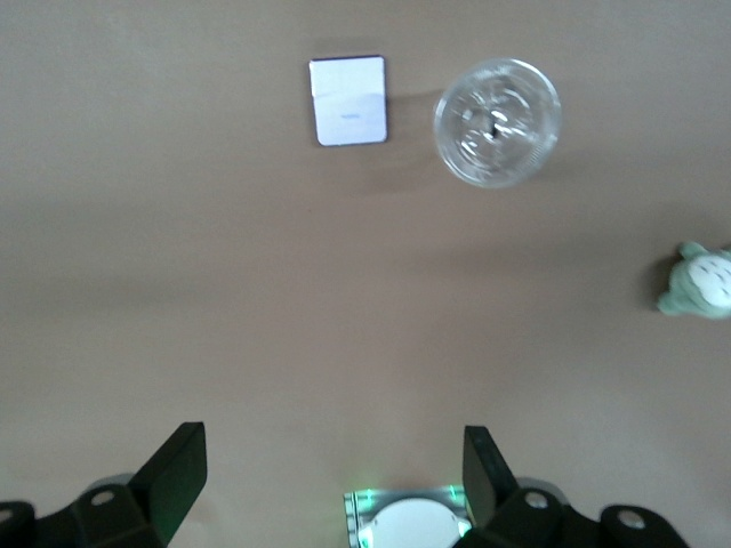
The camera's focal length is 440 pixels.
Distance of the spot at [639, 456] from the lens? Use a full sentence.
The spot at [639, 456] lies at roughly 0.691 m from the camera.

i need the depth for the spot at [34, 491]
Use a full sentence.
The spot at [34, 491] has a depth from the camera of 0.696 m.

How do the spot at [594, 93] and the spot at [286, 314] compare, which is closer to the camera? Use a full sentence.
From the camera's viewpoint, the closer of the spot at [594, 93] and the spot at [286, 314] is the spot at [594, 93].

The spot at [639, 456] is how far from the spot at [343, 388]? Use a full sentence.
The estimated distance from the spot at [639, 456] to the spot at [343, 388] is 0.484 m.

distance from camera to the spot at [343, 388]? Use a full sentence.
From the lens, the spot at [343, 388] is about 0.629 m away.

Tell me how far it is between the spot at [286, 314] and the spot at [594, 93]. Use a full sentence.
Going straight from the spot at [286, 314] to the spot at [594, 93] covers 0.446 m.

